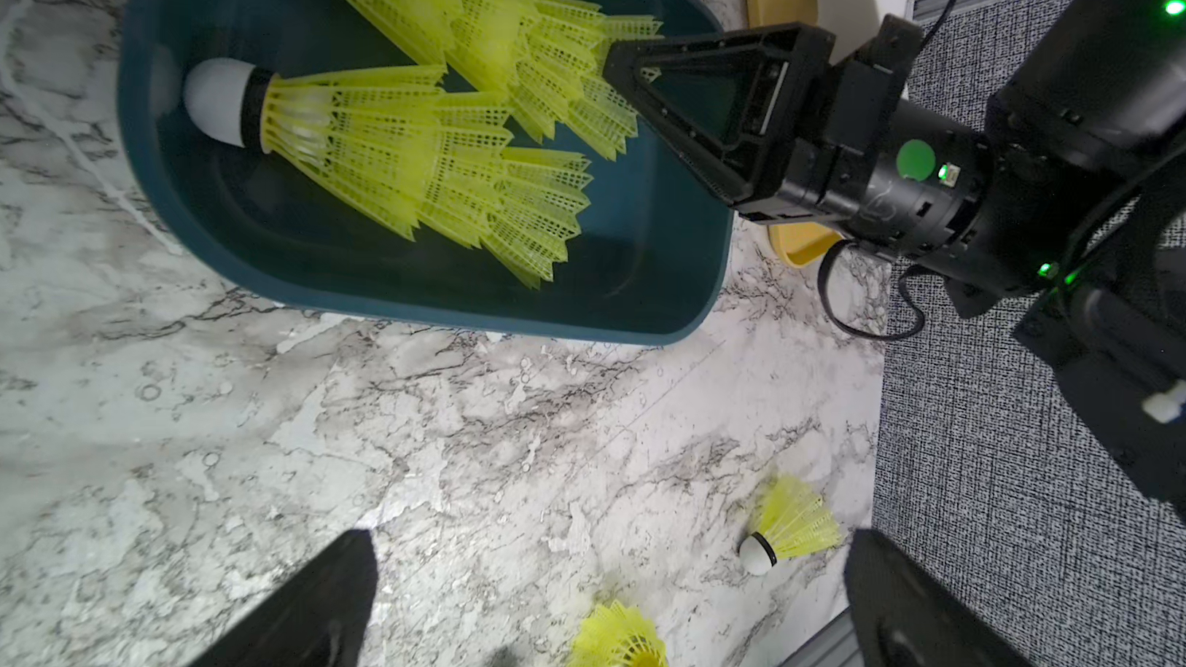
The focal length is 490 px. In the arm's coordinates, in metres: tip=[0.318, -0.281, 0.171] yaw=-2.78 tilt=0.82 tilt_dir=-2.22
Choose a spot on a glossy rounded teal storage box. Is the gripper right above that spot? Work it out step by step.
Glossy rounded teal storage box: at (220, 1)
Going straight down, the gripper lands at: (358, 381)
Error right in the image ≈ -0.041 m
Error up in the image ≈ 0.135 m
Image right, in the arm's axes = (cos(yaw), sin(yaw)) = (cos(-2.78), sin(-2.78)) = (-0.935, -0.354)
Image up, in the arm's axes = (-sin(yaw), cos(yaw)) = (0.354, -0.935)
Move = error right × image right + error up × image up = -0.041 × (-0.935, -0.354) + 0.135 × (0.354, -0.935) = (0.086, -0.112) m
New position = tip + move = (0.318, -0.281) + (0.086, -0.112) = (0.404, -0.393) m
Distance to move = √(0.086² + (-0.112)²) = 0.141 m
Lined up (within 0.02 m)? 0.141 ≥ 0.02, so no
